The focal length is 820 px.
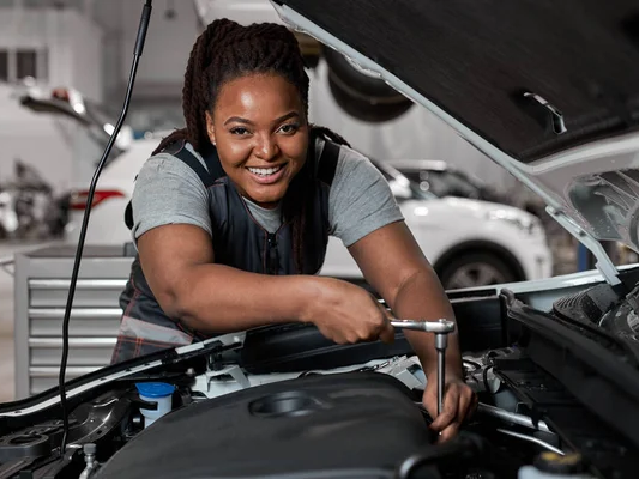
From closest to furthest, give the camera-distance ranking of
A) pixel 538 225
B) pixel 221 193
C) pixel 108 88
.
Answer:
pixel 221 193, pixel 538 225, pixel 108 88

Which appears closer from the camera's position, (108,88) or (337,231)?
(337,231)

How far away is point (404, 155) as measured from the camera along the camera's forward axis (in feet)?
29.1

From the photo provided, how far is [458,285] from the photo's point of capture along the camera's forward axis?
214 inches

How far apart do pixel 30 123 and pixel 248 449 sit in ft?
53.6

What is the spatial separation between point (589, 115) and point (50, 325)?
2.17 m

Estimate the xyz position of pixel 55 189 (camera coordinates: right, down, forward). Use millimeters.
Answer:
(-5180, -977, 16052)

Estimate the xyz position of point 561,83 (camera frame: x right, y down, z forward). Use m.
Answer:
(0.31, -0.20, 1.04)

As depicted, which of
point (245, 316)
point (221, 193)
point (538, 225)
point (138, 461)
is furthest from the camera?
point (538, 225)

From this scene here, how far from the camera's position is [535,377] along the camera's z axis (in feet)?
4.03

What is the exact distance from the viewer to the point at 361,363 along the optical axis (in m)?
1.61

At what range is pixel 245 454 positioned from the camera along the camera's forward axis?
0.92 metres

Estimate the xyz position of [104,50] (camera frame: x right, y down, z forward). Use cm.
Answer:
(-452, -398, 1723)

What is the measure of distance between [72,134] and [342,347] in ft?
51.2

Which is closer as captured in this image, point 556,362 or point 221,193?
point 556,362

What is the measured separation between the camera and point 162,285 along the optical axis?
1.38 m

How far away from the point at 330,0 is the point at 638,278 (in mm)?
801

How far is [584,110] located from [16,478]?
95 centimetres

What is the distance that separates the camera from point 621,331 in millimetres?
1229

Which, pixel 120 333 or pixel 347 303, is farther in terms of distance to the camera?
pixel 120 333

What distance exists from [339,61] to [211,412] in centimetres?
383

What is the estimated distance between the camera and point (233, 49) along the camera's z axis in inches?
56.6

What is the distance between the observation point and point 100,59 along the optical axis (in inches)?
668
